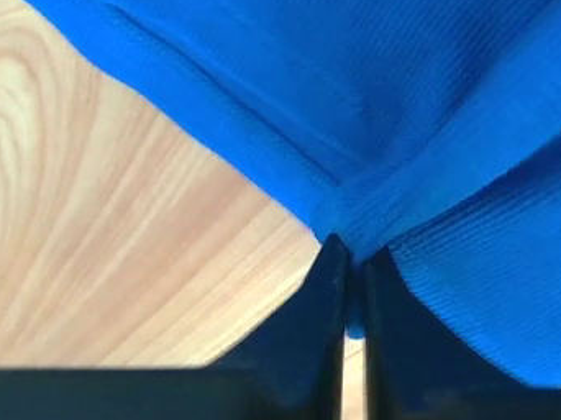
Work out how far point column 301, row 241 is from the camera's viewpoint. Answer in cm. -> It's roughly 19.0 centimetres from the lens.
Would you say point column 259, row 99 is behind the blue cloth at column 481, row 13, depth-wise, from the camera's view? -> Yes.
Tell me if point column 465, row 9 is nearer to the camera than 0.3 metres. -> Yes.
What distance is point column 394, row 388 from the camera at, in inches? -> Somewhere near 2.6 inches.
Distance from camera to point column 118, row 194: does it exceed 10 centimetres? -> Yes.
